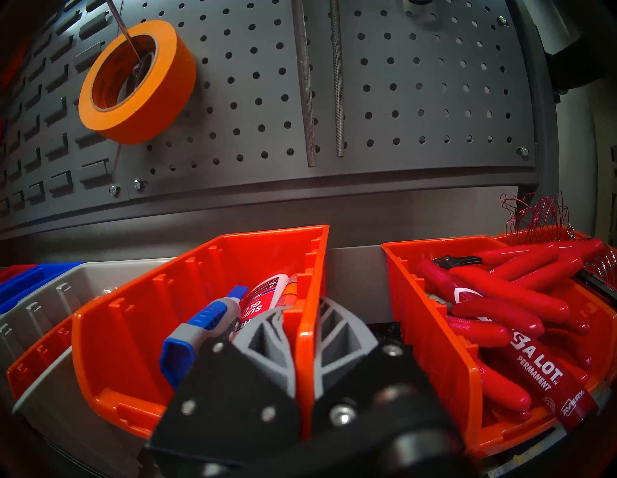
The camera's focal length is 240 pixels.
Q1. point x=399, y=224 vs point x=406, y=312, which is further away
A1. point x=399, y=224

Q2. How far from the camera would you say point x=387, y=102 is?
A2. 20.7 centimetres

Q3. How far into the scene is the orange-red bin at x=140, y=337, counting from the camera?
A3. 11.0 centimetres

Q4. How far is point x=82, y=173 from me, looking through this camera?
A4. 24.0 centimetres

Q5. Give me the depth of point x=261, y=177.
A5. 23.3 centimetres

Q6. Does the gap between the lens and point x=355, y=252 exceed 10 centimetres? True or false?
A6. true

